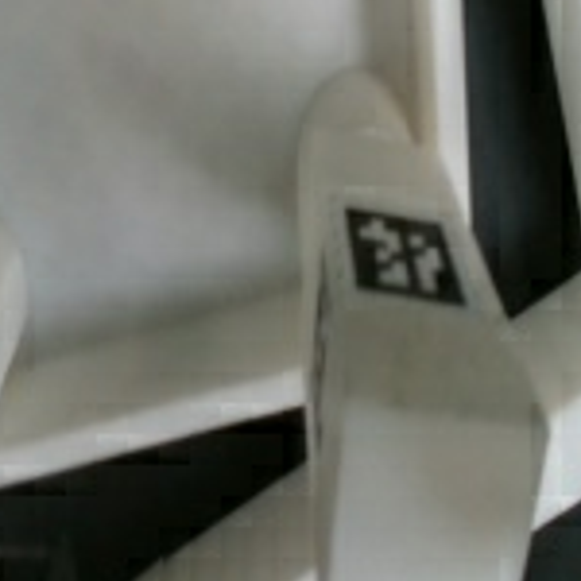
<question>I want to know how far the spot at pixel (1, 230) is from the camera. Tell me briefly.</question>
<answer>It's 0.176 metres away.</answer>
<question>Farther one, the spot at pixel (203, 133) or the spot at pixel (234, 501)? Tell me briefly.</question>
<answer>The more distant is the spot at pixel (234, 501).</answer>
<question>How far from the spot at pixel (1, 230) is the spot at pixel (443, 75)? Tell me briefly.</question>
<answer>My estimate is 0.124 metres.</answer>
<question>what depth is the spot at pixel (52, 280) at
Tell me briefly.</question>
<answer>The camera is 0.183 metres from the spot at pixel (52, 280).</answer>
